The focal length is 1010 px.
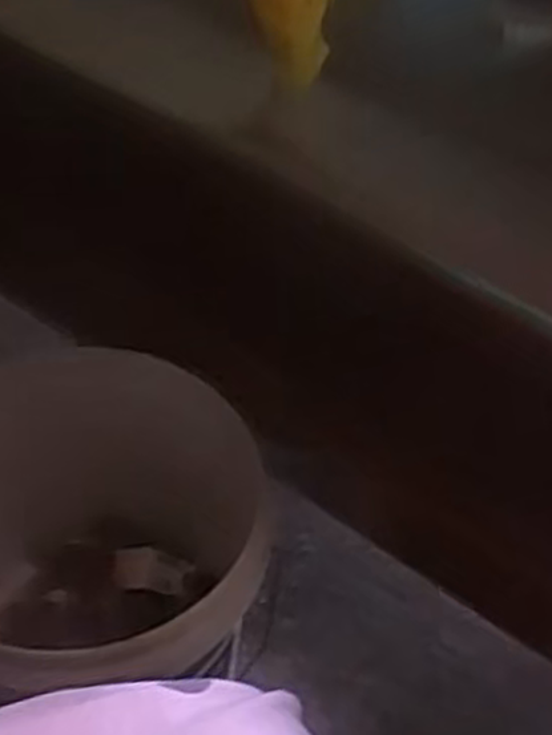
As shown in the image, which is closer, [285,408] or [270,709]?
[270,709]

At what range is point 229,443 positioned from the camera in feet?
2.839

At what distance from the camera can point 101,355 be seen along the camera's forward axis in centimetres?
82.0

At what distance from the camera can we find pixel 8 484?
0.873 m

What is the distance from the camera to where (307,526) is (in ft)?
3.719

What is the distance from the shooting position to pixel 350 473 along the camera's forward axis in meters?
0.858

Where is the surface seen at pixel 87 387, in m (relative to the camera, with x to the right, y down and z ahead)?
(-0.152, 0.017, 0.813)

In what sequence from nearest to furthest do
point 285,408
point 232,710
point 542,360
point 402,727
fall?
point 232,710 → point 542,360 → point 285,408 → point 402,727

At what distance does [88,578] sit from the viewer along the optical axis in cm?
93.2

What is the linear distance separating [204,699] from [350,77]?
1192mm

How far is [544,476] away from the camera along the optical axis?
27.86 inches

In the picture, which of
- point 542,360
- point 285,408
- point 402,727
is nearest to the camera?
point 542,360

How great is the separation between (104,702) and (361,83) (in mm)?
1195

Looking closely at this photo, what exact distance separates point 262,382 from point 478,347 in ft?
0.762

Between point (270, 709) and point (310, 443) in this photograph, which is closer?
point (270, 709)

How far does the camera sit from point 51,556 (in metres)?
0.933

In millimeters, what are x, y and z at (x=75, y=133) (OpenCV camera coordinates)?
(-219, -254, 1116)

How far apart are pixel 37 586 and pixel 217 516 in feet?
0.587

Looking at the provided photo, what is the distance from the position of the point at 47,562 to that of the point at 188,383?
0.249 m

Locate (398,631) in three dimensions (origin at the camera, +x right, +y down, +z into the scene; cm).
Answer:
(13.1, 28.5, 106.5)

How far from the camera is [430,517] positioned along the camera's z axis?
0.820 meters

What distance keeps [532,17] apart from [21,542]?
2.440ft

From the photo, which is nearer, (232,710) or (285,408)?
(232,710)
